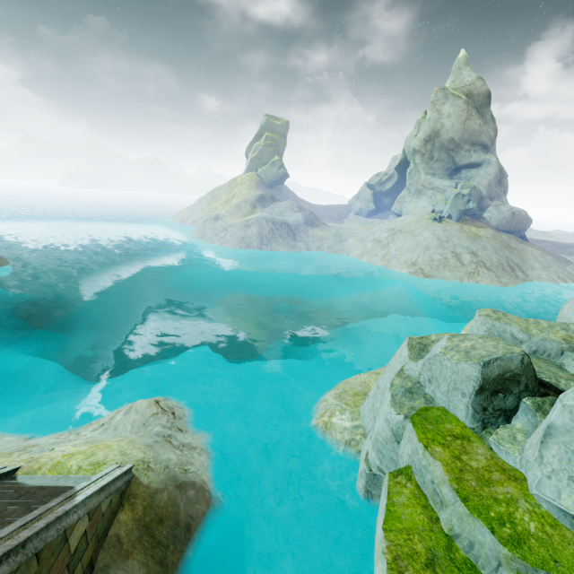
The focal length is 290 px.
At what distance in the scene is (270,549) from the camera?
743 cm

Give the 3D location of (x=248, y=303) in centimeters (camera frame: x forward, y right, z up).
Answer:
(3506, -466, -203)

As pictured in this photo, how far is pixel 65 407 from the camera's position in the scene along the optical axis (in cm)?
1108

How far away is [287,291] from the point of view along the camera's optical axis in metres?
36.5

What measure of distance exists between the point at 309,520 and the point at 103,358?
74.8 feet

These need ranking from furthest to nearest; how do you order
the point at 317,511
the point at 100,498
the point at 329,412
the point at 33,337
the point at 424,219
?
1. the point at 424,219
2. the point at 33,337
3. the point at 329,412
4. the point at 317,511
5. the point at 100,498

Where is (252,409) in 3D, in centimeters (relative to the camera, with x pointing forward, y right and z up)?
(1179, -142, -503)

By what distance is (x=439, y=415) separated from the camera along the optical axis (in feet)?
22.9

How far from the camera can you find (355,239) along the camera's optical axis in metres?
45.5

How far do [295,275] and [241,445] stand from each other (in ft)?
95.4

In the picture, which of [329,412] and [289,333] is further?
[289,333]

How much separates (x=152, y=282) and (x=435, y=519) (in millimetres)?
41964

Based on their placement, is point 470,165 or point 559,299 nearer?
point 559,299

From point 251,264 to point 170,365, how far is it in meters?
26.6

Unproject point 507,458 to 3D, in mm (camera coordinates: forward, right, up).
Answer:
(6039, 4633, -3614)

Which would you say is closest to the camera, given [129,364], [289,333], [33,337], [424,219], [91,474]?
[91,474]

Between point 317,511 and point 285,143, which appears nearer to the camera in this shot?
point 317,511

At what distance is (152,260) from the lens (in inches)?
1934

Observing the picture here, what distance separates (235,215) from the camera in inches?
1916

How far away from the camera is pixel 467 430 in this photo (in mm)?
6625

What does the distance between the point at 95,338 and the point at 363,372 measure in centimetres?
2668

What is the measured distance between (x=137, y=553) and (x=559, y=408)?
28.6ft

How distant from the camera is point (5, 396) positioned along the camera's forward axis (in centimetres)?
1227
